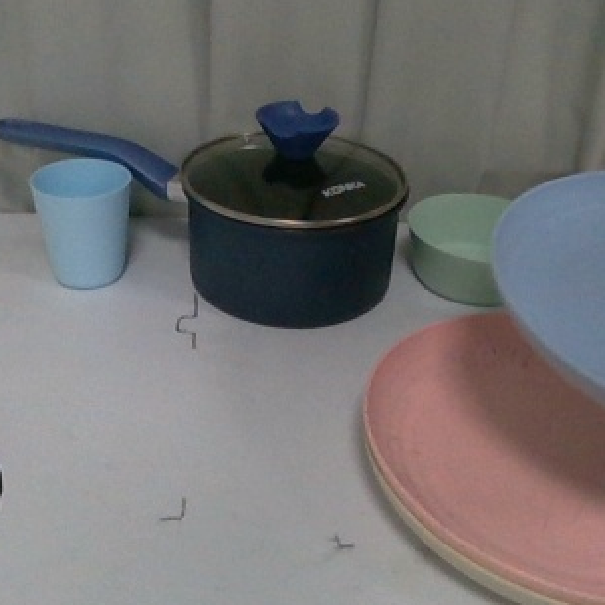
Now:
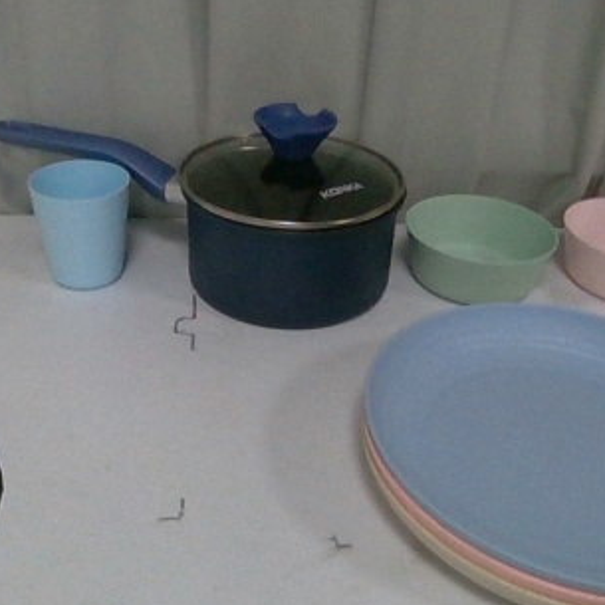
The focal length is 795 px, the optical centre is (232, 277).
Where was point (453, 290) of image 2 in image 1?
[455, 290]
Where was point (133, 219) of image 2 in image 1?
[135, 218]
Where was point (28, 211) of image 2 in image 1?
[30, 209]
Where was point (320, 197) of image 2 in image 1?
[322, 196]
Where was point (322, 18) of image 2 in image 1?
[324, 17]
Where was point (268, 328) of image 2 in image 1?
[270, 327]
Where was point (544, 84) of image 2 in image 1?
[547, 83]
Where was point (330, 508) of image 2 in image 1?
[332, 508]
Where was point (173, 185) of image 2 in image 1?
[175, 184]
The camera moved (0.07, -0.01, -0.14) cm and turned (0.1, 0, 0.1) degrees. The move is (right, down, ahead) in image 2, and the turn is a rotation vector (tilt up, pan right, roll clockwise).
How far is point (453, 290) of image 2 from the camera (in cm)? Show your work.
Match in image 1: (455, 290)
Lens distortion: small
Corrected for the turn = (455, 290) rotated by (-0.1, 0, -0.1) degrees = (455, 291)
Shift in x = 455 − 453 = 2 px, too small to triangulate
Depth by eye ≈ 61.2 cm
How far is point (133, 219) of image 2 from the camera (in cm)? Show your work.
Match in image 1: (135, 218)
Lens distortion: small
Corrected for the turn = (135, 218) rotated by (-0.1, 0, -0.1) degrees = (135, 220)
Shift in x = 135 − 133 = 2 px, too small to triangulate
Depth by eye ≈ 73.6 cm
